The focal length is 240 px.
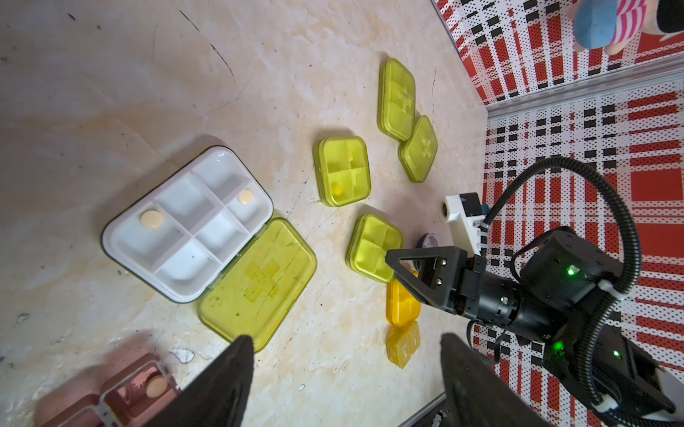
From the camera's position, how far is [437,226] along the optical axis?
0.48 meters

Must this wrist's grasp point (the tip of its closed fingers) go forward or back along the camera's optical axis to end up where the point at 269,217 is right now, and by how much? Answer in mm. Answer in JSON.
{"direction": "forward", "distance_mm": 112}

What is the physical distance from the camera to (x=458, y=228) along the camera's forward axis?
323 millimetres

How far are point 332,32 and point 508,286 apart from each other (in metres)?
0.34

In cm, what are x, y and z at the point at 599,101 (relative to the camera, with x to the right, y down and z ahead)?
(66.6, -27.0, 63.0)

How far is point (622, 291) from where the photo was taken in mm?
211

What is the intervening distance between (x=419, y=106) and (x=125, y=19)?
39.2 cm

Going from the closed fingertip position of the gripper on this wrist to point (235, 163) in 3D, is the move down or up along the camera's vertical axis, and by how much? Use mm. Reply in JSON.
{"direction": "up", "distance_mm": 85}

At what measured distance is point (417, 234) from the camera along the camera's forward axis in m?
0.42

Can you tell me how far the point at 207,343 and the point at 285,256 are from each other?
8.7 centimetres

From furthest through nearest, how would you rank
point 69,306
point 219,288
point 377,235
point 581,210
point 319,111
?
point 581,210
point 377,235
point 319,111
point 219,288
point 69,306

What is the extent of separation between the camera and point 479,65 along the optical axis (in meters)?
0.66

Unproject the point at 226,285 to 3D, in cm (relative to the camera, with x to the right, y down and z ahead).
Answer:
(-9.6, 5.7, 19.5)

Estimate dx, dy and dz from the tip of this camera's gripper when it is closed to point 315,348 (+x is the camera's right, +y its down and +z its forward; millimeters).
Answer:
(-33, 89, 165)

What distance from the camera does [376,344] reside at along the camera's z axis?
0.34 m

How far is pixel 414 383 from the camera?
418mm

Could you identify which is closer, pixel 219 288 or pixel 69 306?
pixel 69 306

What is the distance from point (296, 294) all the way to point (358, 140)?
0.17 m

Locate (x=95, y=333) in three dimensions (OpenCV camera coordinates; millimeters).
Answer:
(-149, 68, 143)

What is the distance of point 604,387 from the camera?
0.22 metres

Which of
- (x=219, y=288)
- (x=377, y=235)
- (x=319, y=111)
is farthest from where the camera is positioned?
(x=377, y=235)

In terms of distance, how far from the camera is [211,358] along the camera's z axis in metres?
0.19

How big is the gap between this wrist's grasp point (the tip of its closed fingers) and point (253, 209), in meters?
0.14

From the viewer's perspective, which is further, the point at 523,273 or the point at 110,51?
the point at 523,273

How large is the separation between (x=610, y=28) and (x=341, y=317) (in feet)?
2.04

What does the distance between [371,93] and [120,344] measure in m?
0.34
